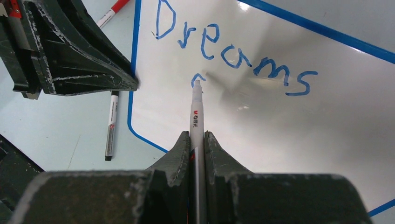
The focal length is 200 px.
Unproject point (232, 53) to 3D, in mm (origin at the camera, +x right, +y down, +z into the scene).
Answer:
(29, -52, 176)

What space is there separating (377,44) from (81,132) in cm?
49.8

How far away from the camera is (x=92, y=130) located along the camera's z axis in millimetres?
313

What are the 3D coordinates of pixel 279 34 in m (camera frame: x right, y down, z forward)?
(0.063, -0.061, 0.154)

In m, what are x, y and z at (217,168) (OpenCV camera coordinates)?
(0.007, 0.022, 0.082)

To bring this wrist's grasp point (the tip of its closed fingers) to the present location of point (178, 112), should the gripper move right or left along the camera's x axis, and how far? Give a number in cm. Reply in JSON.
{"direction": "left", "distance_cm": 2.4}

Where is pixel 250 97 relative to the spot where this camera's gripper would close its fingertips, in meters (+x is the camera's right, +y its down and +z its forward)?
(0.049, -0.032, 0.042)

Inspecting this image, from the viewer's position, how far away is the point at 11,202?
293mm

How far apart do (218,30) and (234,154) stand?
141mm

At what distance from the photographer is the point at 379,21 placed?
330 mm

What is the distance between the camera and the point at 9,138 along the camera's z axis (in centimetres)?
31.8

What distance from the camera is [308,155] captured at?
0.200 m

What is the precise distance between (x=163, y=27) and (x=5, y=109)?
1.077 feet

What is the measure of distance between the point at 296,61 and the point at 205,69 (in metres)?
0.080

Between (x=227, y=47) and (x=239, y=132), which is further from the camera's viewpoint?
(x=239, y=132)

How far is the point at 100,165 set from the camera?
30.1 cm

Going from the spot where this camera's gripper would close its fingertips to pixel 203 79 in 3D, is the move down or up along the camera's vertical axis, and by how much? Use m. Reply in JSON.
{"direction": "up", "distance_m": 0.051}

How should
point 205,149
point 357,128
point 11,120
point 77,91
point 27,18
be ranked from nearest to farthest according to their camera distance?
1. point 205,149
2. point 27,18
3. point 357,128
4. point 77,91
5. point 11,120

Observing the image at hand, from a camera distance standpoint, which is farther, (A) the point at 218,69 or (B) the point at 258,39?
(A) the point at 218,69

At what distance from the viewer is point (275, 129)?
20.0 cm

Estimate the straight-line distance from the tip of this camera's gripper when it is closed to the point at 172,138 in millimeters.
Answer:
121

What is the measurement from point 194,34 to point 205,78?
42mm

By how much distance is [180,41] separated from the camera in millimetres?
188

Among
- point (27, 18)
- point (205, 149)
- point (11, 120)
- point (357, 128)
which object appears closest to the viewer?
point (205, 149)

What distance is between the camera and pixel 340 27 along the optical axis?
33.2 centimetres

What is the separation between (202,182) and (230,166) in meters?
0.023

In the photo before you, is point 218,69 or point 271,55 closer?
point 271,55
